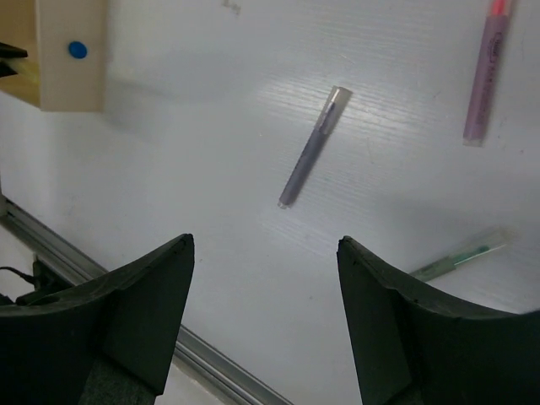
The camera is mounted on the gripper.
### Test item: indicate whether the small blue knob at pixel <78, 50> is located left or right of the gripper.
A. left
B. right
A

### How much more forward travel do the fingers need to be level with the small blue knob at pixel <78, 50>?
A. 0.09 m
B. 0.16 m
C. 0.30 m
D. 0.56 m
C

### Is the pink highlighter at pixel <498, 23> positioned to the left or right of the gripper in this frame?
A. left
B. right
B

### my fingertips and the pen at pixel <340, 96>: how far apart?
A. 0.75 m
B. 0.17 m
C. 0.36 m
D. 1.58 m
B

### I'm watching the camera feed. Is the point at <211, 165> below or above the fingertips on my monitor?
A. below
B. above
B

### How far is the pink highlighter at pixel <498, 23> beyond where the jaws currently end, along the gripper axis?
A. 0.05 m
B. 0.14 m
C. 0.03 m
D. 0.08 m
B

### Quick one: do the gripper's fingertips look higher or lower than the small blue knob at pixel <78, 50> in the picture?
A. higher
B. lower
B

